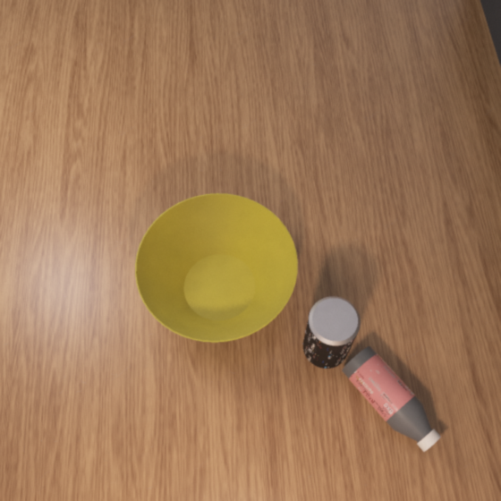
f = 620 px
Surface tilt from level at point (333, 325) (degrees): 0
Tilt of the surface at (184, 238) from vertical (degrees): 35
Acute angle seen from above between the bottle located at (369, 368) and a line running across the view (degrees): 52
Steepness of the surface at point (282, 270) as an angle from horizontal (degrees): 56
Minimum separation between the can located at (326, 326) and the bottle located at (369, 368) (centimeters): 1.0
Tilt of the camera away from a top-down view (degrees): 25
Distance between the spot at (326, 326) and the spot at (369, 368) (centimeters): 10.0
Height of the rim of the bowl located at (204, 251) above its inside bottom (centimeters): 8.5
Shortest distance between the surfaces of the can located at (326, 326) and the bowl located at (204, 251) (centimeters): 3.6
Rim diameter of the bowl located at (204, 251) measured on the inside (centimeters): 22.2
